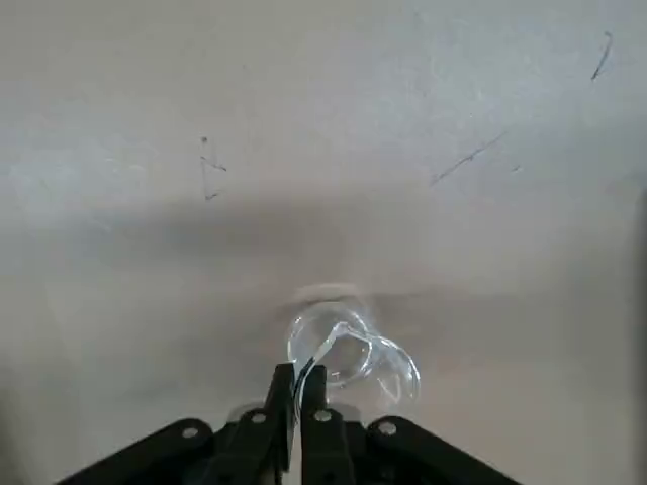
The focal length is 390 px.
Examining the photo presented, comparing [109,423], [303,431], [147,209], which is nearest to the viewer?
[303,431]

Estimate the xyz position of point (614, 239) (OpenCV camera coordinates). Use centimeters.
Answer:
(14.6, -0.2, 19.6)

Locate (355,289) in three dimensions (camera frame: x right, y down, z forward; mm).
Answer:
(16, 24, 206)

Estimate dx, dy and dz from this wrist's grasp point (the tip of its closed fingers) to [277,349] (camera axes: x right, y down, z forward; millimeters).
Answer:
(-17, 3, 58)

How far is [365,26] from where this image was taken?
18.1cm

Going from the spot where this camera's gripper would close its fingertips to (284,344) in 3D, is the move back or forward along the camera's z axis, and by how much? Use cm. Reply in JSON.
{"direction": "forward", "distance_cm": 5.7}

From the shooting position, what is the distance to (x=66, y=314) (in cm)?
21.5

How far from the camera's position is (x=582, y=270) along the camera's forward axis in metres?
0.199

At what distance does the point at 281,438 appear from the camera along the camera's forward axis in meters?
0.115

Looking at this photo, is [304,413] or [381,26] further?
[381,26]

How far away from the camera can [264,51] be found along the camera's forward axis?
7.26 inches

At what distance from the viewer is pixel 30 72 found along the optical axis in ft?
0.624

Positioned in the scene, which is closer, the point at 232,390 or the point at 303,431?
the point at 303,431

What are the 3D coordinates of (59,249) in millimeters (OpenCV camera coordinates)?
(-142, 3, 208)

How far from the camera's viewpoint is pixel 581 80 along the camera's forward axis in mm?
182

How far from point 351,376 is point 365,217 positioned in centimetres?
8.6

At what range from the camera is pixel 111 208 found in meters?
0.202

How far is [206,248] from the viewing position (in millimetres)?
205

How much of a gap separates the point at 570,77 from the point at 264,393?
0.224 meters

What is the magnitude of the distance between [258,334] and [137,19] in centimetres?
16.7

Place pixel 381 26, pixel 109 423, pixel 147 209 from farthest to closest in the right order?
pixel 109 423 > pixel 147 209 > pixel 381 26

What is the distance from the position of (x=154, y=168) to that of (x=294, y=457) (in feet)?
0.582

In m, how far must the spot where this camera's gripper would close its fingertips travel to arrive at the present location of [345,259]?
0.069

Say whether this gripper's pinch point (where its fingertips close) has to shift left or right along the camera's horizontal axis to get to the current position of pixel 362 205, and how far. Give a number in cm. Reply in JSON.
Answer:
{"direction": "right", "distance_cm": 2.7}

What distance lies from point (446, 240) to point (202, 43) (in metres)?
0.153

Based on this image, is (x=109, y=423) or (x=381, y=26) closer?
(x=381, y=26)

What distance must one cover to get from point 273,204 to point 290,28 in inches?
3.27
